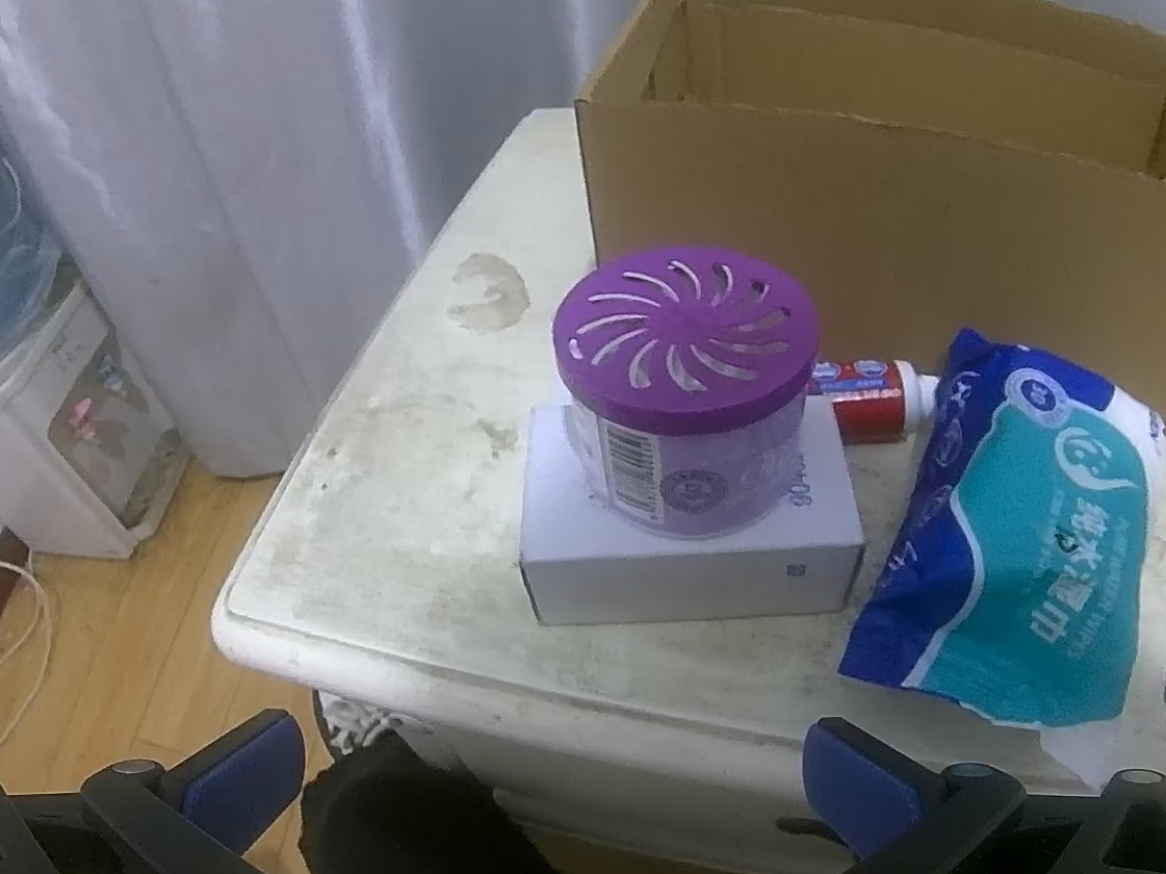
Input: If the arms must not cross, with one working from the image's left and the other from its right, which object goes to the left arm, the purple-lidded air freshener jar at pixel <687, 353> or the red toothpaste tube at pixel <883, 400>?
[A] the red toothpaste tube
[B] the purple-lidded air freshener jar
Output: [B] the purple-lidded air freshener jar
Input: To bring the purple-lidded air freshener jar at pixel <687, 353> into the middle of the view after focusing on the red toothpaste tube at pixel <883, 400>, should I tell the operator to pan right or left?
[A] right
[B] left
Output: [B] left
